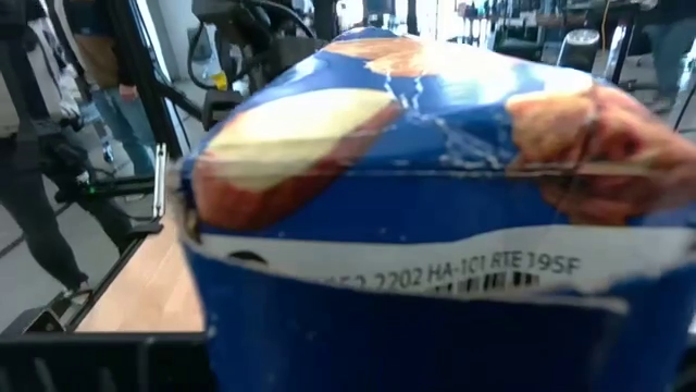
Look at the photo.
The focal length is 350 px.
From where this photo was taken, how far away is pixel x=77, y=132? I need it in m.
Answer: 0.8 m
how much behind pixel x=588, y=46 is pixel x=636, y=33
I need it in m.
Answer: 2.4 m
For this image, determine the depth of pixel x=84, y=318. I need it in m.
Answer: 0.4 m
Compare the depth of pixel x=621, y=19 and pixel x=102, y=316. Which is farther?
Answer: Pixel x=621, y=19
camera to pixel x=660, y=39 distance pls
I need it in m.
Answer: 3.7 m
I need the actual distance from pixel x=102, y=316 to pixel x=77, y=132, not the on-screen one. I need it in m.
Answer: 0.5 m
